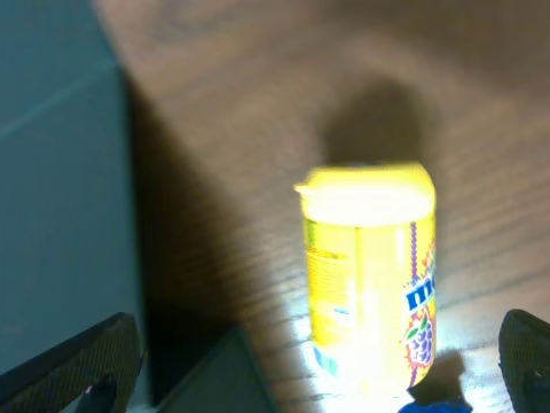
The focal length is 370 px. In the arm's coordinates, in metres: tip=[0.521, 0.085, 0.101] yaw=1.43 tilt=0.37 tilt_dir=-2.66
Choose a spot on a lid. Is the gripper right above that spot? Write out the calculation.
Lid: pixel (371, 195)
Spot straight below the gripper: (343, 277)
Error right in the image ≈ 0.010 m
Error up in the image ≈ 0.033 m
Image right, in the arm's axes = (cos(yaw), sin(yaw)) = (cos(1.43), sin(1.43)) = (0.140, 0.990)
Image up, in the arm's axes = (-sin(yaw), cos(yaw)) = (-0.990, 0.140)
Move = error right * image right + error up * image up = 0.010 * (0.140, 0.990) + 0.033 * (-0.990, 0.140) = (-0.031, 0.015) m
Target = tip + move = (0.521, 0.085) + (-0.031, 0.015) = (0.490, 0.100) m
Distance to move = sqrt((-0.031)^2 + 0.015^2) = 0.034 m
Lined up (within 0.02 m)? 0.034 >= 0.02, so no
